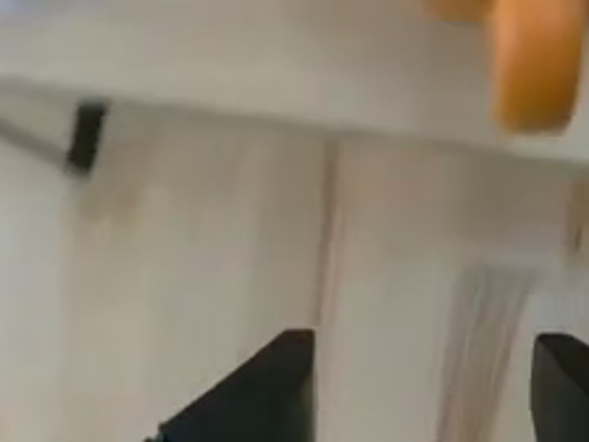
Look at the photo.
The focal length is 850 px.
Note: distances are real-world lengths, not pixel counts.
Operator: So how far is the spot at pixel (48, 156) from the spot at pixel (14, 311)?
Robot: I get 73 mm.
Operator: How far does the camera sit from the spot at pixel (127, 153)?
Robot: The spot at pixel (127, 153) sits about 401 mm away.
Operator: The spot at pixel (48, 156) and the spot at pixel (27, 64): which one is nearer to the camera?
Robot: the spot at pixel (27, 64)
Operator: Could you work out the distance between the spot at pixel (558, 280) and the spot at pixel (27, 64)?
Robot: About 235 mm apart.
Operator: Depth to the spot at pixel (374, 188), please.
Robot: The camera is 384 mm from the spot at pixel (374, 188).
